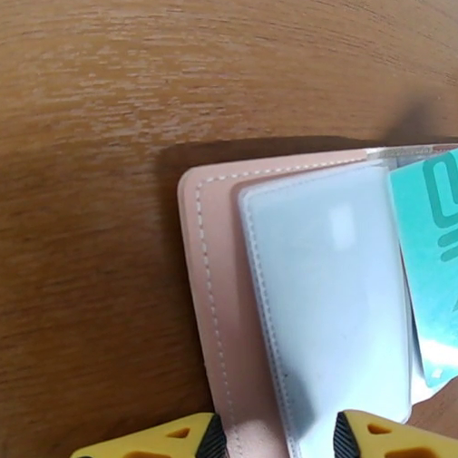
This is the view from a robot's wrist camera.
Q1. Is the gap between the gripper fingertips and the card holder near 326,263 larger than 19 millimetres, measured in a straight line? Return a boolean.
A1. true

Q2. If the card holder near 326,263 stays put, which way does the teal card go to reach it, right or left?
A2. left

